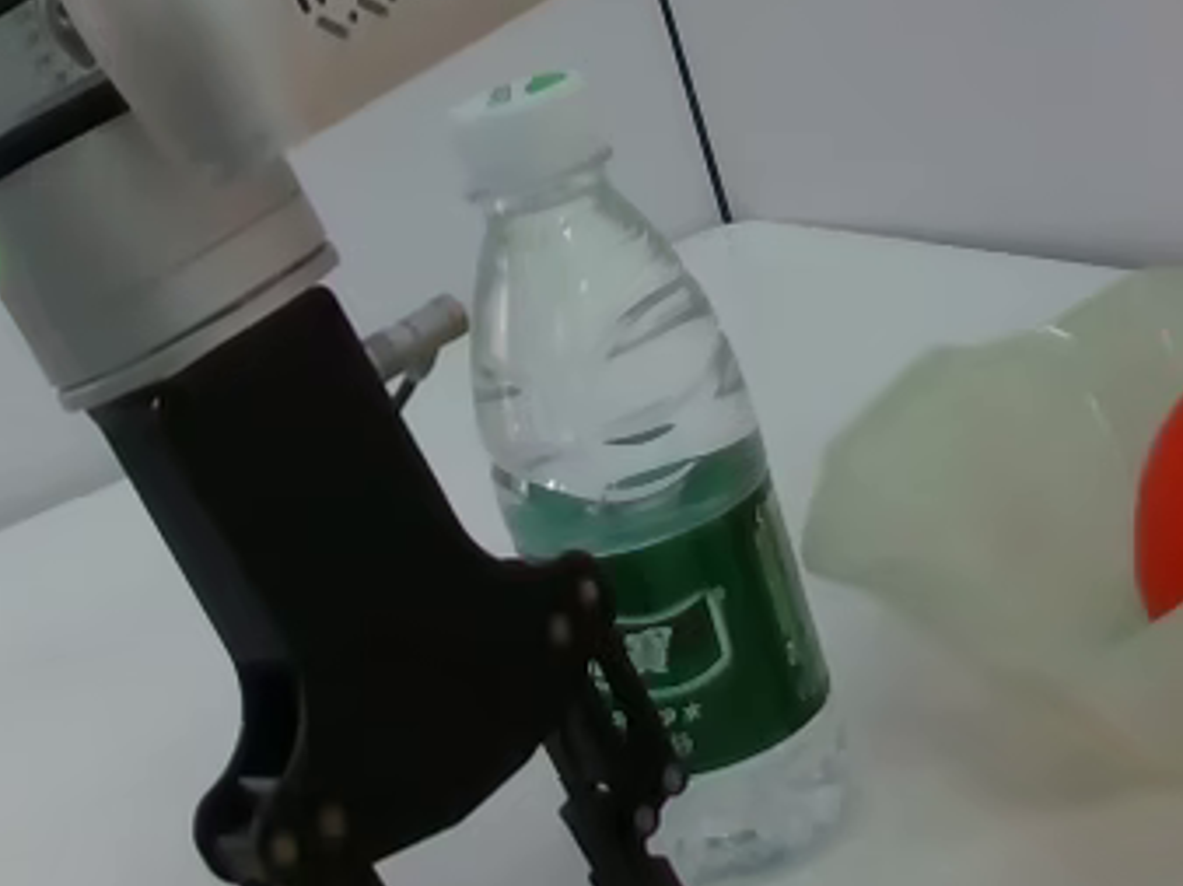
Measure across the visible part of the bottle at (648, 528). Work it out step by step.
True size ≈ 17.9 cm
Endpoints: (513, 87), (754, 870)
Size in pixels = √((754 - 513)² + (870 - 87)²) = 819 px
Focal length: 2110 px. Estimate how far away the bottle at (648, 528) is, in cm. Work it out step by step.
Distance = focal length × true size / size in pixels = 2110 × 17.9 / 819 = 46.1 cm
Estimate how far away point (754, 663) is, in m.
0.453
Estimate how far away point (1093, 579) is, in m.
0.529
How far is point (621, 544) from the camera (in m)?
0.445
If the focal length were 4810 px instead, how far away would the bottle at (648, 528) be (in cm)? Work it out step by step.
Distance = focal length × true size / size in pixels = 4810 × 17.9 / 819 = 105.1 cm
